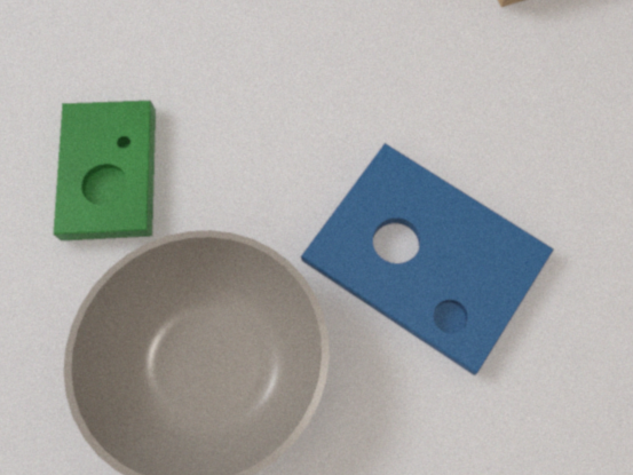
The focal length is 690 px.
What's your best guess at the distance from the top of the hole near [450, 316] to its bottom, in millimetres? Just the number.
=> 6
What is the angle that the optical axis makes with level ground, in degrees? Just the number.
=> 72
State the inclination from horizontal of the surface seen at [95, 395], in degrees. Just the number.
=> 58
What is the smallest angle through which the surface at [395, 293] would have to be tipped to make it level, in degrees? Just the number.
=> 0
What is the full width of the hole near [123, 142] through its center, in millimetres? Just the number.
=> 6
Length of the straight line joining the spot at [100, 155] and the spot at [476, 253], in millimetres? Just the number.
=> 180
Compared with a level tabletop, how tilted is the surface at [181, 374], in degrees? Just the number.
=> 0
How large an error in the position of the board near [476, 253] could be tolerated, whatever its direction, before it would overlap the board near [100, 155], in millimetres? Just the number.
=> 70
